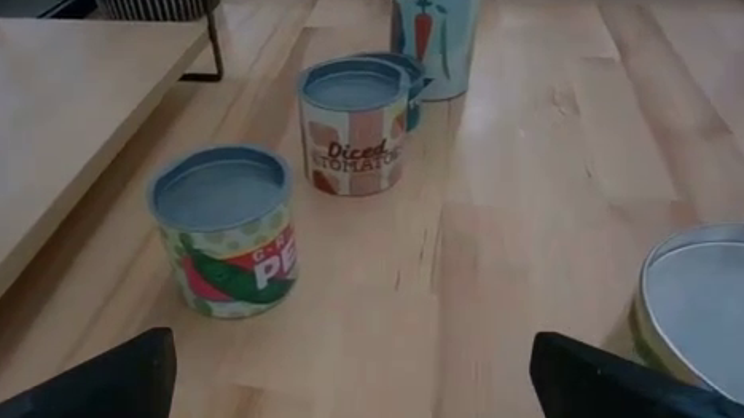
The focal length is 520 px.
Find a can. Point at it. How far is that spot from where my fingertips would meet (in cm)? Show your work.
Where the fingertips would meet: pixel (367, 360), depth ≈ 11.0 cm
Can: pixel (217, 195), depth ≈ 24.1 cm
Ahead = object depth - fingertip depth = 24.1 - 11.0 = 13.1 cm
Right of the fingertips ≈ -5.8 cm
Down from the fingertips ≈ -5.4 cm
Distance = √(ahead² + right² + down²) = √(13.1² + (-5.8)² + (-5.4)²) = 15.3 cm
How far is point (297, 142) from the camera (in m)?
0.360
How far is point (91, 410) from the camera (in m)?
0.071
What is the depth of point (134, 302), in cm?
26.4
